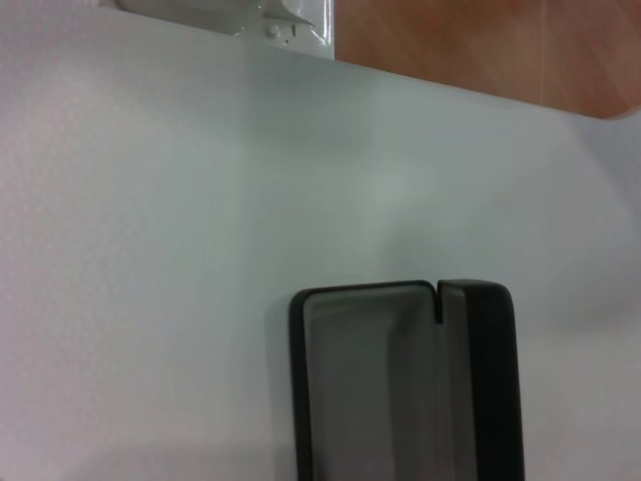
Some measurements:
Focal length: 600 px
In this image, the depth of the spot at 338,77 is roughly 0.28 m.
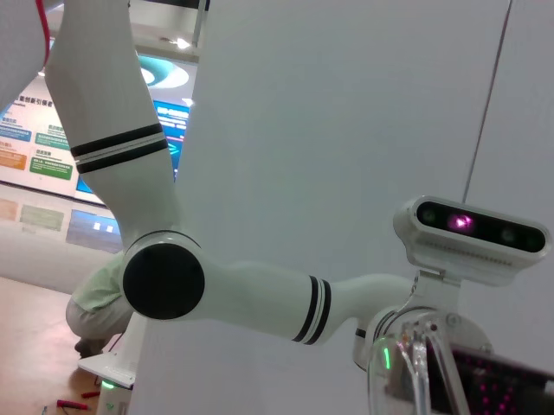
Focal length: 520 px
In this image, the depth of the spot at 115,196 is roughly 0.39 m.
